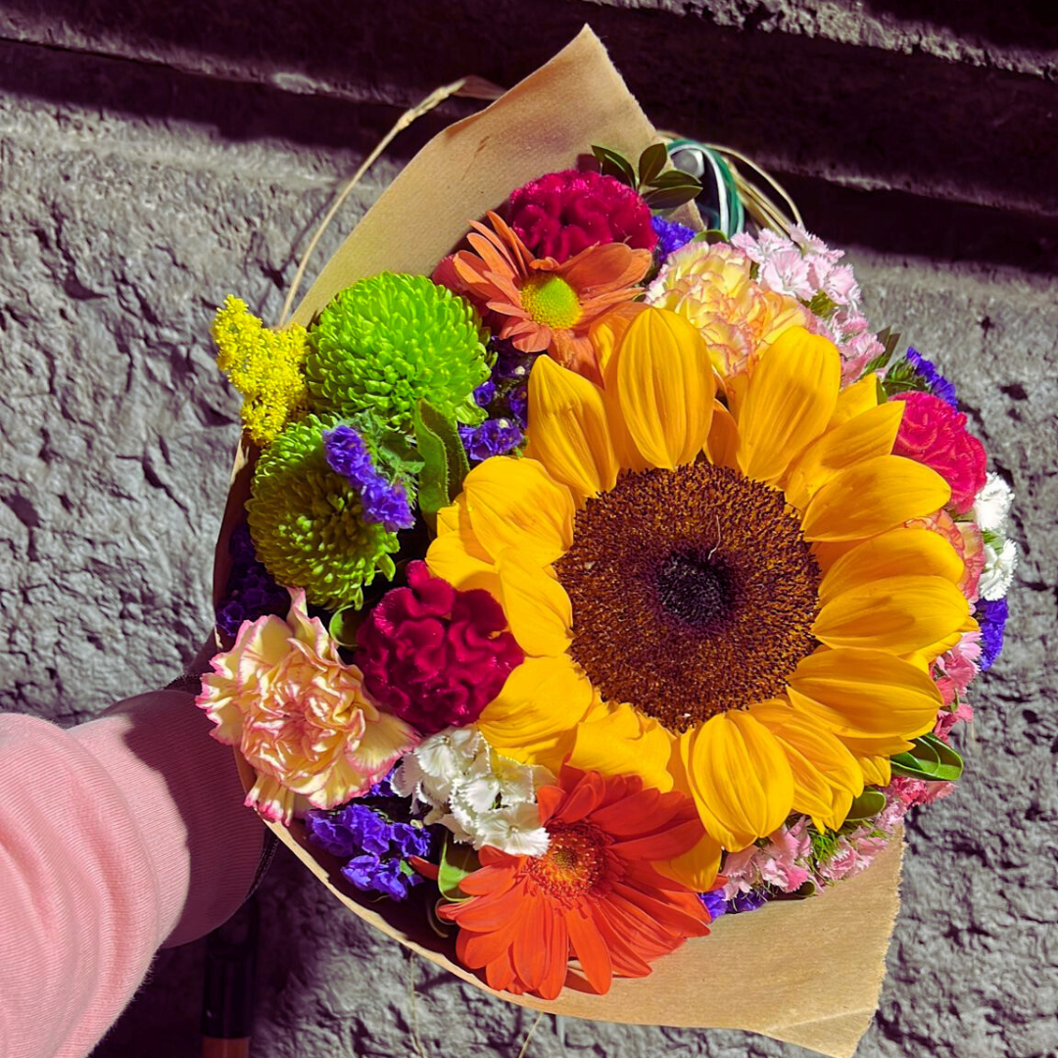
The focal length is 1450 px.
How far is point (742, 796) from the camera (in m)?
0.429
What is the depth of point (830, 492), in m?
0.448
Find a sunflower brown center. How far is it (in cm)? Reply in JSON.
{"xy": [689, 593], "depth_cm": 45.0}
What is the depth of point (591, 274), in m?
0.477
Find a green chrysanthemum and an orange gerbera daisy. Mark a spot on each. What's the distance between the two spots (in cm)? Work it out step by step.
Green chrysanthemum: at (314, 520), depth ≈ 44.3 cm
Orange gerbera daisy: at (582, 889), depth ≈ 46.8 cm
Offset in the image plane ≈ 14.5 cm
Depth offset = 46.8 - 44.3 = 2.5 cm
Straight-line distance = √(offset in the image plane² + depth offset²) = √(14.5² + 2.5²) = 14.7 cm
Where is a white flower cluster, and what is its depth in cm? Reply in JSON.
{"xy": [475, 791], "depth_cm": 45.1}
